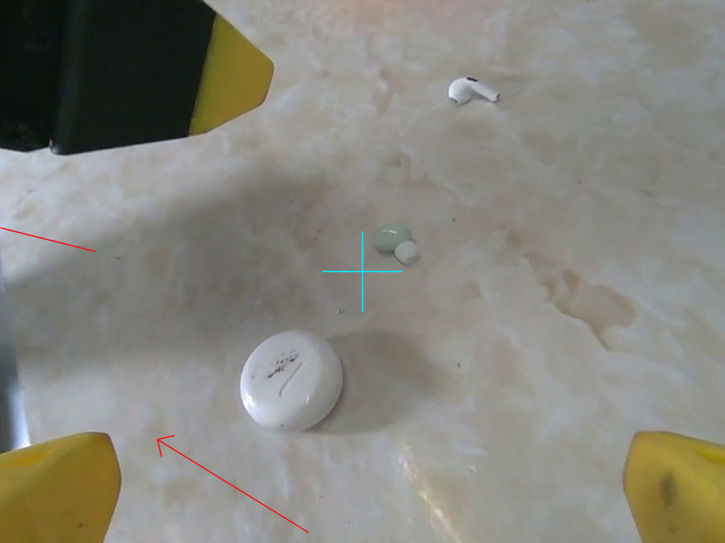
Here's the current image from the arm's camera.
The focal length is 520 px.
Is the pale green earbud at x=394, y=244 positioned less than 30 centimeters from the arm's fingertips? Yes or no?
Yes.
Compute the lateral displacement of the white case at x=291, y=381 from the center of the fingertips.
3.6 centimeters left.
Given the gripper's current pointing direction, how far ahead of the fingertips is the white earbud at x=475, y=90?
Roughly 29.1 centimeters.
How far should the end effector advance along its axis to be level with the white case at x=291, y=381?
Roughly 12.1 centimeters.
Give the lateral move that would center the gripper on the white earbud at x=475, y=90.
7.2 centimeters right.
